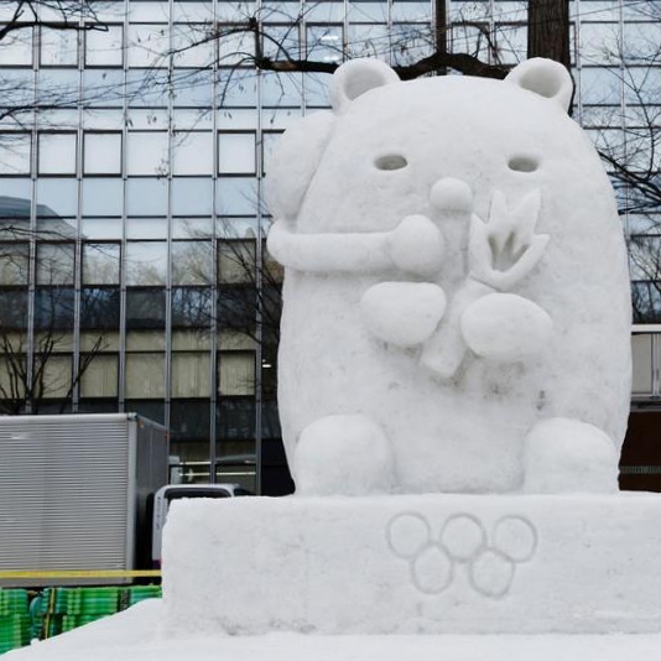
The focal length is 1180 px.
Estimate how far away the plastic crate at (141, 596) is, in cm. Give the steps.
Opposite edges: (122, 602), (161, 590)
Real size ≈ 37.4 cm
Apparent size = sqrt((161 - 122)^2 + (602 - 590)^2) = 41 px
Depth = focal length * real size / apparent size = 1180 * 37.4 / 41 = 1076.4 cm
